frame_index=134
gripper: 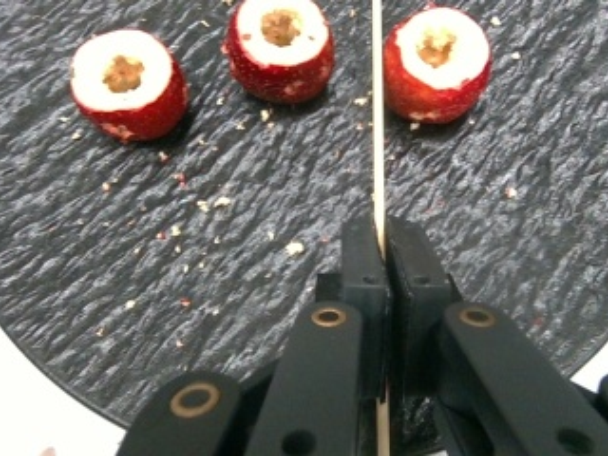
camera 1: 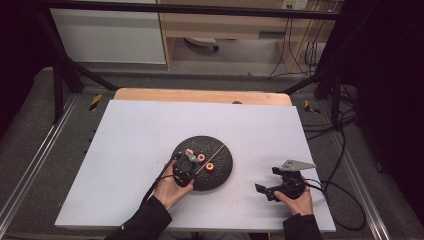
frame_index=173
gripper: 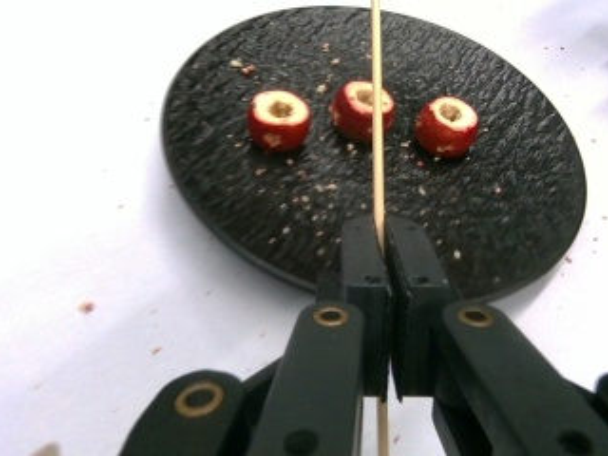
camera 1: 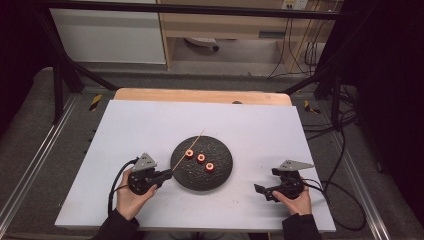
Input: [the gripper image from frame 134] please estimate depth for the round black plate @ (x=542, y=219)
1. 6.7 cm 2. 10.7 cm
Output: 2.
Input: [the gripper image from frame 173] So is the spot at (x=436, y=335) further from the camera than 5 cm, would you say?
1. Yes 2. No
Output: 1.
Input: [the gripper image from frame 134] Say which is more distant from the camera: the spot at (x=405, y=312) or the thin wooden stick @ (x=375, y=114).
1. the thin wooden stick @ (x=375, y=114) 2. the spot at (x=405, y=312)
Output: 1.
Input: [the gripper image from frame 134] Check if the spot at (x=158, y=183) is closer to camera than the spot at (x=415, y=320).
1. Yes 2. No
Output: 2.
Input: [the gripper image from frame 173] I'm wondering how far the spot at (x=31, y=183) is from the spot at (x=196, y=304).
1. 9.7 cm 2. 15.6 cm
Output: 1.
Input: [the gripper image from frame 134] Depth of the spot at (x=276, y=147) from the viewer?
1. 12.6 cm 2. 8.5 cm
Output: 1.
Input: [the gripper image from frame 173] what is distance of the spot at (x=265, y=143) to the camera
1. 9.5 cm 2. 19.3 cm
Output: 2.
